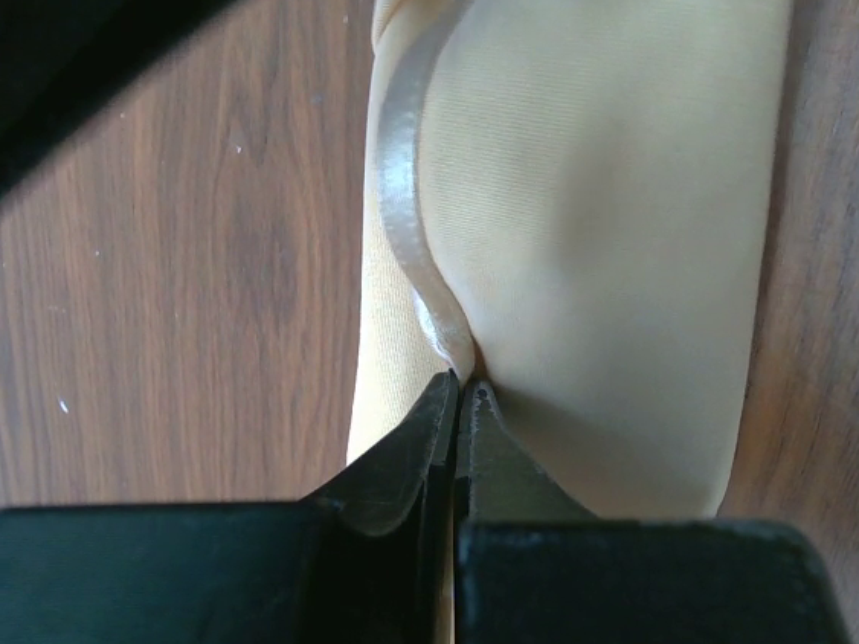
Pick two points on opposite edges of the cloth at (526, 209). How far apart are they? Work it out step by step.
True size: about 9.1 cm
Edges: (365, 200), (764, 223)
Size in pixels = sqrt((764 - 365)^2 + (223 - 200)^2) = 400 px
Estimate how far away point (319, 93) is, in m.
0.161
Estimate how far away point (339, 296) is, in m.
0.174
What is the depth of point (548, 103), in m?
0.122
